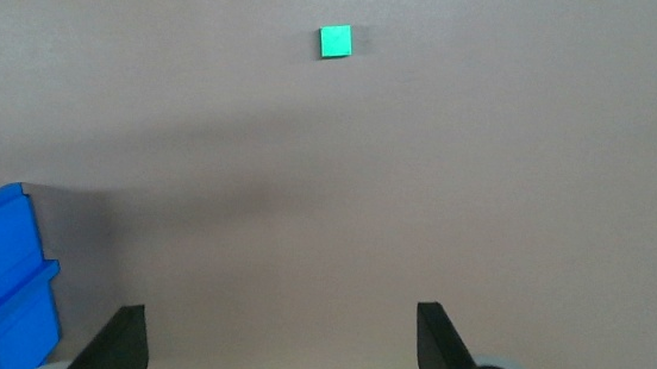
- The green cube within 20 cm of the fingers' ends? Write 1 for yes and 0 for no.
- 0
